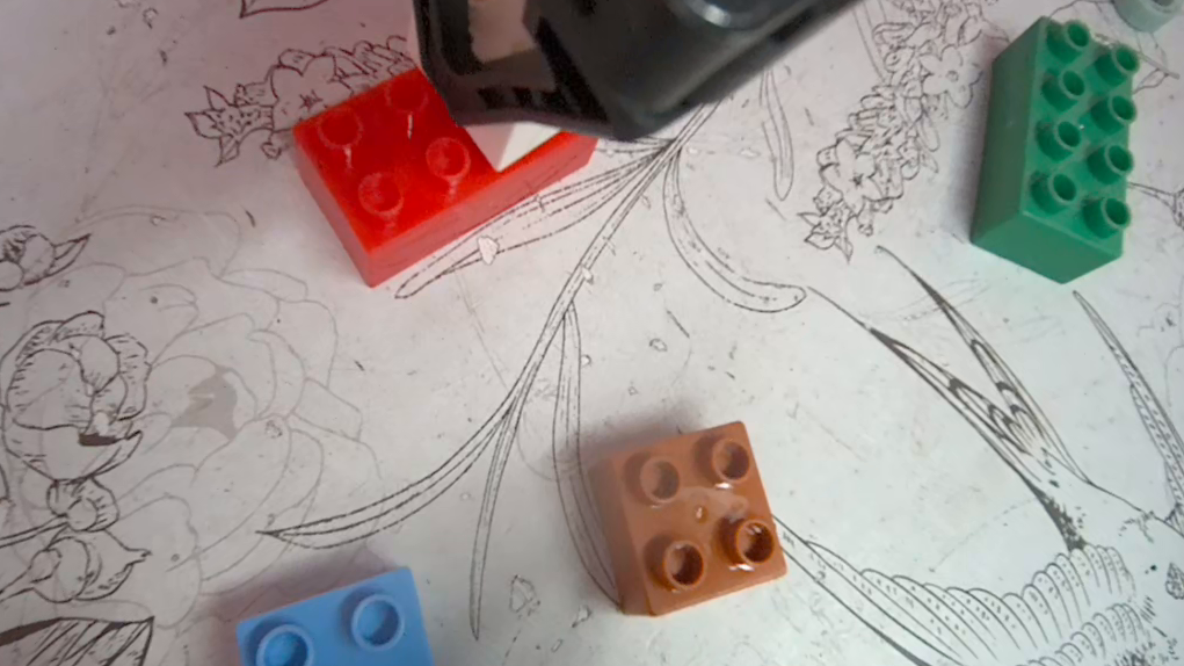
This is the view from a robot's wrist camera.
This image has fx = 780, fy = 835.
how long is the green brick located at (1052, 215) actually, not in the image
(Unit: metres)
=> Roughly 0.072 metres.
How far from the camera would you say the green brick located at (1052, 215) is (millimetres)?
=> Roughly 210 millimetres.
